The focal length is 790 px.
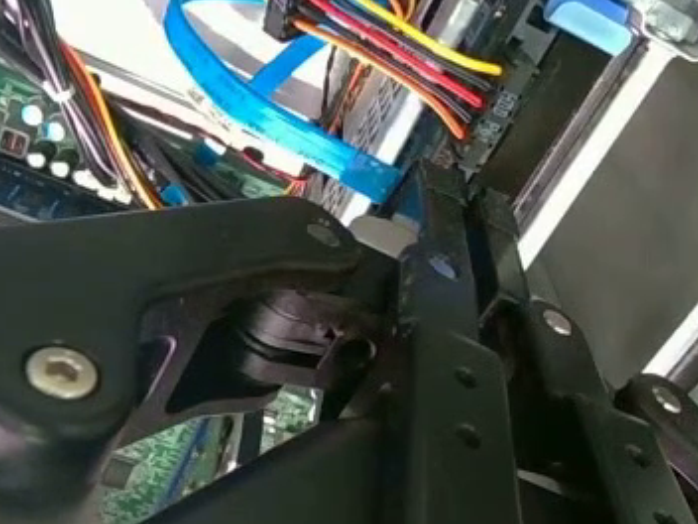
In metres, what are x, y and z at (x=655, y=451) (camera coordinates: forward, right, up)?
(0.097, 0.039, -0.024)

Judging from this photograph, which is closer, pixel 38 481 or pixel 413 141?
pixel 38 481

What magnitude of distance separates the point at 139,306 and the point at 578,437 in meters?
0.055

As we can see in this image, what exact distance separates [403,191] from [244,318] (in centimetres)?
6.0

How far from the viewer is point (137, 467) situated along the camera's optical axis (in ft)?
1.347

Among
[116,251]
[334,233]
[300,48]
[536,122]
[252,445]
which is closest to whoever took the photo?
[116,251]

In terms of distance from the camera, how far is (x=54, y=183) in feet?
1.037

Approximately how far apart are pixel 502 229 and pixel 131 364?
8.7cm

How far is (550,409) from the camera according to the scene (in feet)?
0.351

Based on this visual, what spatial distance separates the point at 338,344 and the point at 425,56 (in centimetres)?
6.8

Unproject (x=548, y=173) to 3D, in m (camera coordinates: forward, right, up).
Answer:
(0.174, 0.045, 0.020)

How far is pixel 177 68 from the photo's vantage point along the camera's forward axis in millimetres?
318

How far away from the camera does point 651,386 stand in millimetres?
124

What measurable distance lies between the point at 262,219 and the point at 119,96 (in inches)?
9.22

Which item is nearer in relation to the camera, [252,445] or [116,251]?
[116,251]

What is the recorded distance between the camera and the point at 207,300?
96 millimetres

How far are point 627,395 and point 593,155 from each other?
0.217 feet

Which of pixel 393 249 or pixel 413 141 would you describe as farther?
pixel 413 141

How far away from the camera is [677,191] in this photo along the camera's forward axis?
0.227 metres

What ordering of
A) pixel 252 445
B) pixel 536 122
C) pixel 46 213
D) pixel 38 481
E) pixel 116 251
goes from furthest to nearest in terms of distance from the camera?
pixel 252 445, pixel 46 213, pixel 536 122, pixel 116 251, pixel 38 481

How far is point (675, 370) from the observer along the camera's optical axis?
0.182m

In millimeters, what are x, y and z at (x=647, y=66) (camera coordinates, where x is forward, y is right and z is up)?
(158, 62, 40)

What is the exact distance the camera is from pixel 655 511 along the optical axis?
85 millimetres
